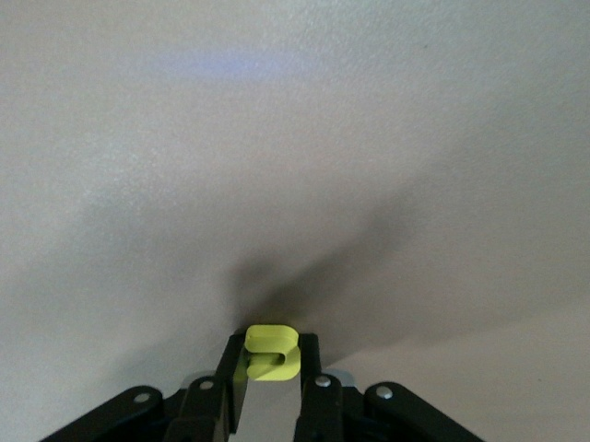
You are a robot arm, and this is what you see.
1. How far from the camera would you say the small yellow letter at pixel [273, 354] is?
15.4 cm
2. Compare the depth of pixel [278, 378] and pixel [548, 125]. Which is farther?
Pixel [278, 378]
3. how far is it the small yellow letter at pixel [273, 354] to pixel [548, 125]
14.0 cm
